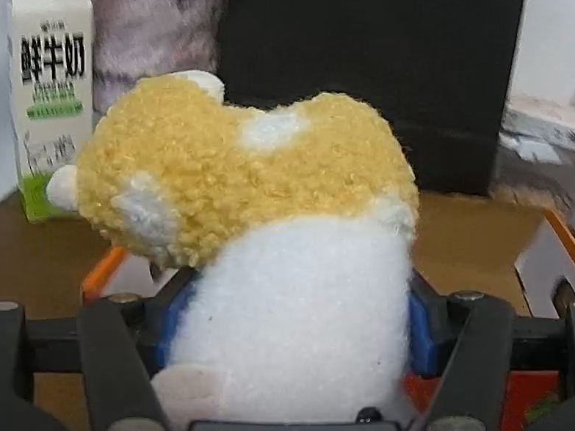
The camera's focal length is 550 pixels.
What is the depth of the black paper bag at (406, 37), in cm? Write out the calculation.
True span ≈ 24.6 cm
Opposite edges: (229, 5), (513, 57)
Span in pixels = √((513 − 229)² + (57 − 5)²) = 289 px
Distance from the camera = focal length × true span / span in pixels = 550 × 24.6 / 289 = 46.8 cm
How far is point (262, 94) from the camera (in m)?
0.48
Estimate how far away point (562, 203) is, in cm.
49.2
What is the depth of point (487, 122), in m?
0.46
